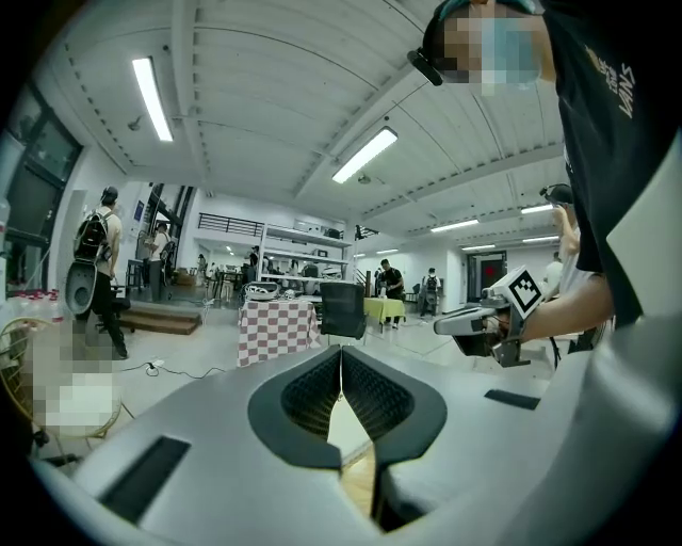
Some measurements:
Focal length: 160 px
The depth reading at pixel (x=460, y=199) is 9 feet.
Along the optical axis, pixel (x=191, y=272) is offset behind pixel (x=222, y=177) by 7 feet.
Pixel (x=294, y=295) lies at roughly 6 feet from the camera.
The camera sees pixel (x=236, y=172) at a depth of 8 feet.
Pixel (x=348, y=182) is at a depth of 10 feet.
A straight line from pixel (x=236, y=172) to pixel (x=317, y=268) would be 8 feet long.
